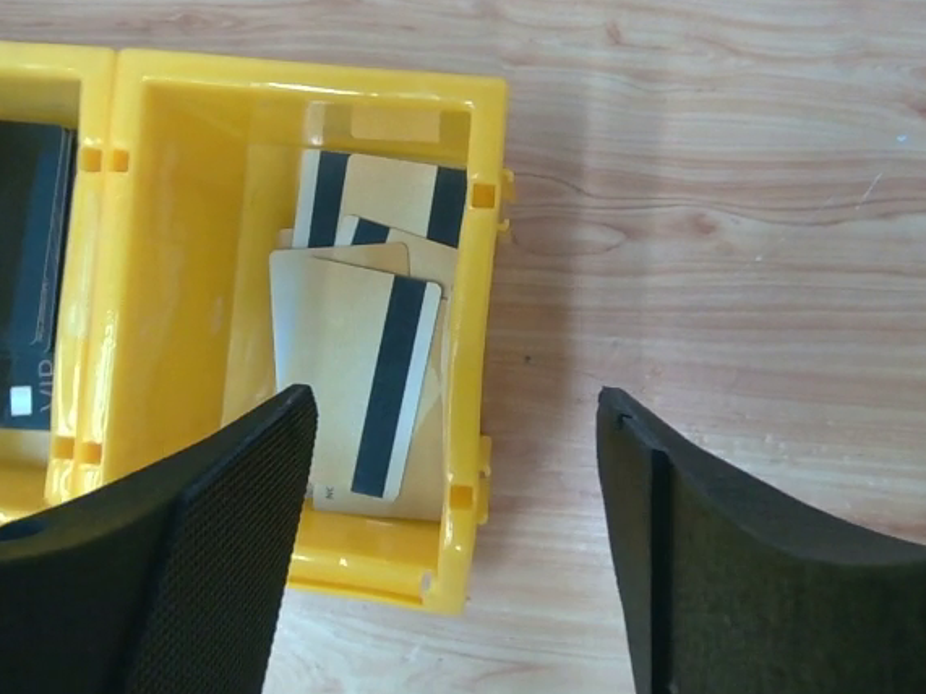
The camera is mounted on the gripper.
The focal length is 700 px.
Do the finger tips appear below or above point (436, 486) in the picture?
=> above
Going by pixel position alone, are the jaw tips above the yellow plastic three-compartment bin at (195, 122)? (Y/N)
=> N
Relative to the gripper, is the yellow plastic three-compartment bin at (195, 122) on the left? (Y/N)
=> Y
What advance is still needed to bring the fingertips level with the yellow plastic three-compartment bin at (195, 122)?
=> approximately 11.9 cm
